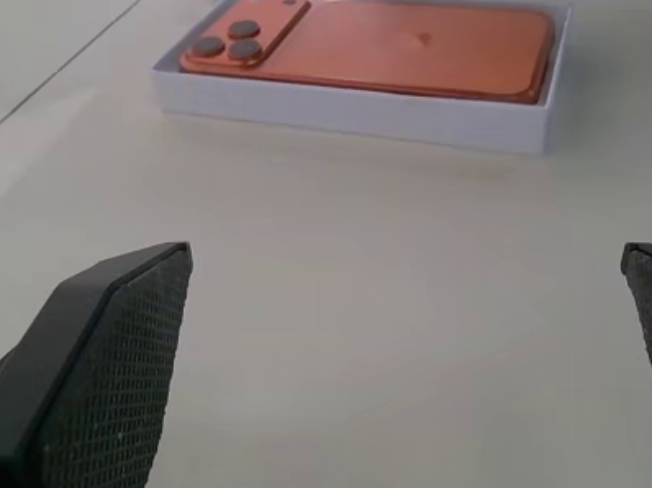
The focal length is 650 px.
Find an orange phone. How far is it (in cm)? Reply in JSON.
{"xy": [448, 49], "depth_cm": 26.7}
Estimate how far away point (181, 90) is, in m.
0.29
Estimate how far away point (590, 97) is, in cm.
26.9
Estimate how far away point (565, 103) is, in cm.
26.9
